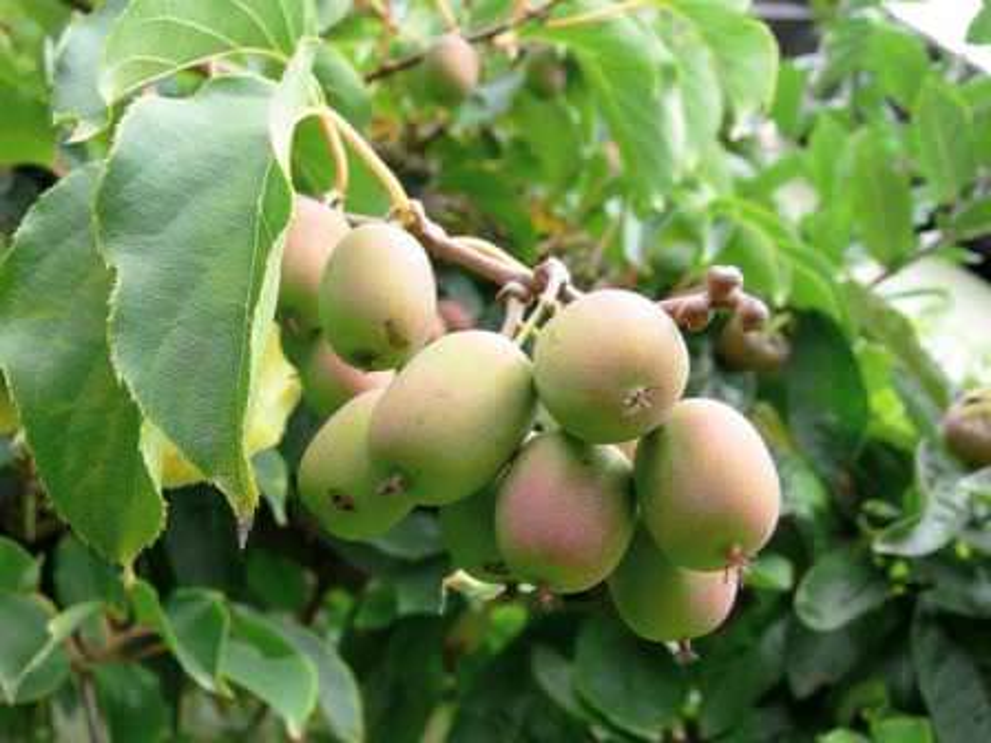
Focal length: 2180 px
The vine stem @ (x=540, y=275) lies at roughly 355mm from the camera.
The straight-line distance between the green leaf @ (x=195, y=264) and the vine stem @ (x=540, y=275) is 66mm.
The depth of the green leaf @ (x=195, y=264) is 313mm.
